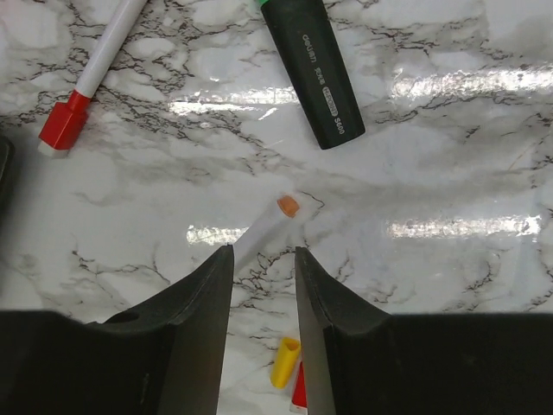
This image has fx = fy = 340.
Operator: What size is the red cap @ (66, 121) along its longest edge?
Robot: Around 33 millimetres, longest side.
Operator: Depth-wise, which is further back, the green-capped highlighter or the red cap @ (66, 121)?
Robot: The red cap sits farther back.
